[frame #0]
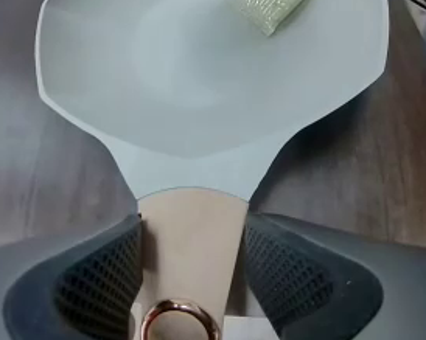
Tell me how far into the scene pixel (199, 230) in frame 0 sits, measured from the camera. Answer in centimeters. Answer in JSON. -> {"answer_cm": 11.0}
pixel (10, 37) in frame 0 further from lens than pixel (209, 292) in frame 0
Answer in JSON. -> {"answer": true}
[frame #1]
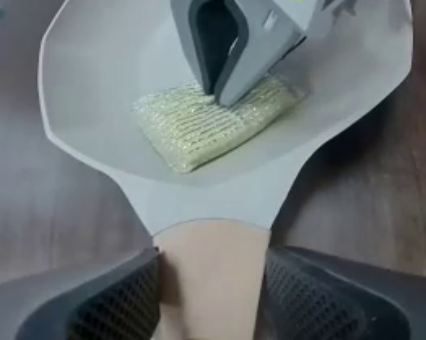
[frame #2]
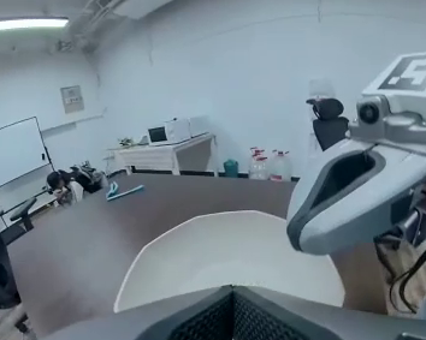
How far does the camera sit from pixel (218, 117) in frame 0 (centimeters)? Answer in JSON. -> {"answer_cm": 20.7}
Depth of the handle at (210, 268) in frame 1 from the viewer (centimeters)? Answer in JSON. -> {"answer_cm": 10.2}
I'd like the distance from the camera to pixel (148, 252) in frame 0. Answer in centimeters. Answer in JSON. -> {"answer_cm": 10.9}
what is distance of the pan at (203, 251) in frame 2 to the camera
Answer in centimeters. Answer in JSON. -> {"answer_cm": 35.6}
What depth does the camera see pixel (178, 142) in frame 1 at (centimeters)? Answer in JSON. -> {"answer_cm": 17.5}
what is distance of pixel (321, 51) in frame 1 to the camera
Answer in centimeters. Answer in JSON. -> {"answer_cm": 19.6}
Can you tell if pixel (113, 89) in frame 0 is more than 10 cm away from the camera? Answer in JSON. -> {"answer": true}
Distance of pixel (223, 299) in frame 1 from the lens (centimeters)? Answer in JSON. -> {"answer_cm": 9.7}
